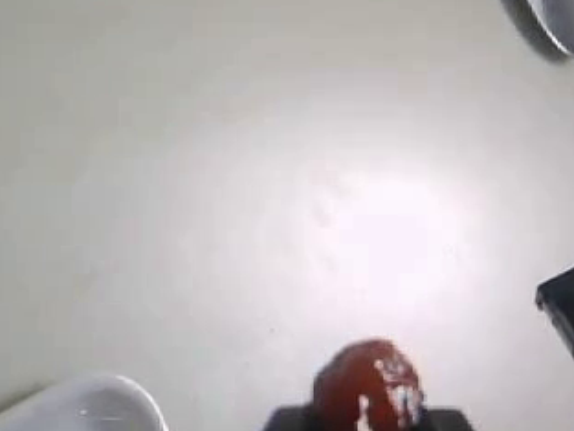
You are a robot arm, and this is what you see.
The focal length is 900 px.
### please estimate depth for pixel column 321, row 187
489 millimetres.

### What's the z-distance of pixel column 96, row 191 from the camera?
The camera is 371 millimetres from pixel column 96, row 191.

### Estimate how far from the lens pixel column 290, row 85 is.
Roughly 493 millimetres.

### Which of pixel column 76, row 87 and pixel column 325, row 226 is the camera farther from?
Pixel column 325, row 226 is further.

